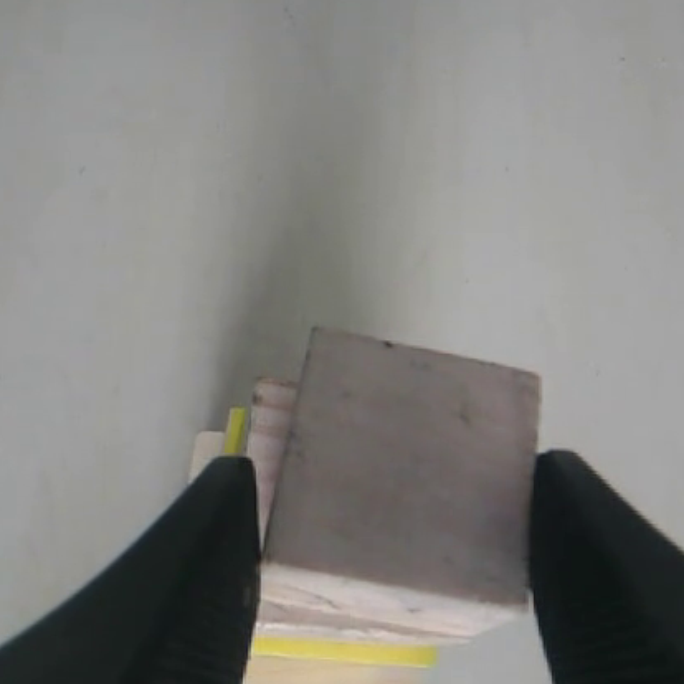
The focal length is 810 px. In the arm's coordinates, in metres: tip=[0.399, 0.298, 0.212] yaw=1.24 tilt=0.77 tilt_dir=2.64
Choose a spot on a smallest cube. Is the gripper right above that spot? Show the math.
Smallest cube: pixel (403, 453)
Going straight down, the gripper lands at: (394, 516)
Error right in the picture ~ 0.000 m
Error up in the picture ~ 0.007 m
Picture right, in the arm's axes = (cos(yaw), sin(yaw)) = (cos(1.24), sin(1.24)) = (0.325, 0.946)
Picture up, in the arm's axes = (-sin(yaw), cos(yaw)) = (-0.946, 0.325)
Move = error right * picture right + error up * picture up = 0.000 * (0.325, 0.946) + 0.007 * (-0.946, 0.325) = (-0.007, 0.002) m
New position = tip + move = (0.399, 0.298) + (-0.007, 0.002) = (0.392, 0.300) m
Distance to move = sqrt((-0.007)**2 + 0.002**2) = 0.007 m
Lined up (within 0.02 m)? 0.007 < 0.02, so yes
